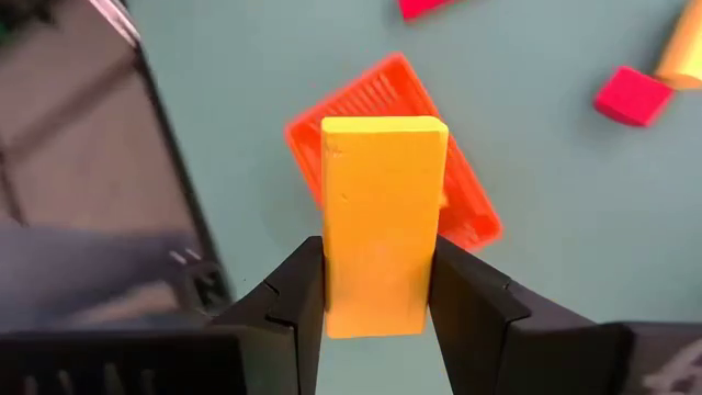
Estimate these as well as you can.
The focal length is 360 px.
point (677,137) rearward offset from point (310,314): 18.1 cm
point (315,138) depth (from camera): 31.2 cm
range to point (340,207): 8.5 cm
range to point (151,66): 41.3 cm
Euclidean distance point (340,207) to point (310,314): 2.5 cm
point (478,255) depth estimate: 29.9 cm
camera-to-point (282,318) distance: 6.1 cm
